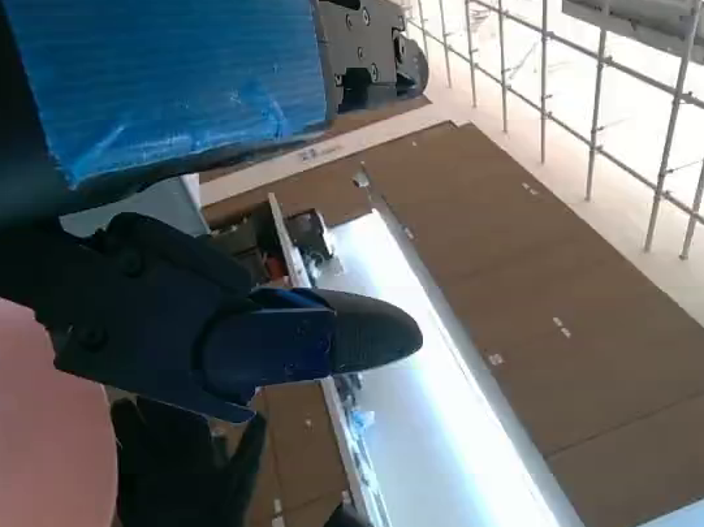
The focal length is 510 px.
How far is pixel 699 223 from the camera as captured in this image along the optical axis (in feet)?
9.173

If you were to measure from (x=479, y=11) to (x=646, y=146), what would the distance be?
1.749 m

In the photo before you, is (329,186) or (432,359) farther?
(329,186)

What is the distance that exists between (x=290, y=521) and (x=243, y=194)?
2.386m

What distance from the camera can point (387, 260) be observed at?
3.194m

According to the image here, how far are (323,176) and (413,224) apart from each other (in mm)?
892

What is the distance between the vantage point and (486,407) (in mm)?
2279

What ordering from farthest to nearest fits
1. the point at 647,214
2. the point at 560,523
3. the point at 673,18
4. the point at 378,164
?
the point at 378,164, the point at 647,214, the point at 673,18, the point at 560,523

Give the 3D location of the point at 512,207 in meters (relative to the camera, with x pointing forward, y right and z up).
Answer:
(2.941, 0.919, 0.324)

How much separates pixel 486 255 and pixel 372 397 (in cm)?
94.5

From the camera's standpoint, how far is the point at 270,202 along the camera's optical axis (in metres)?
3.497

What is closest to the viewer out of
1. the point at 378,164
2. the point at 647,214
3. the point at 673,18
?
the point at 673,18

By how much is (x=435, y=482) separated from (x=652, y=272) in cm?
159.3

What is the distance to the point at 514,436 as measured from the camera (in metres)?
2.090

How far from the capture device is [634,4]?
8.613 ft

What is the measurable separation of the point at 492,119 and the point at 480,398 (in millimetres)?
2419

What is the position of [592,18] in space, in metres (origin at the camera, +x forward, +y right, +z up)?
(2.904, 1.391, 1.415)

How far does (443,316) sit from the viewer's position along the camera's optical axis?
2604mm

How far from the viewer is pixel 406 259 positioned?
117.07 inches

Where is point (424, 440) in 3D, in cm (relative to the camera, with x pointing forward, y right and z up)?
(231.2, 32.5, -79.1)

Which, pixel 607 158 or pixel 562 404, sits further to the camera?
pixel 607 158

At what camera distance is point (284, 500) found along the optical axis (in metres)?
2.057

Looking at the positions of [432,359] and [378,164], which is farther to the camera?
[378,164]
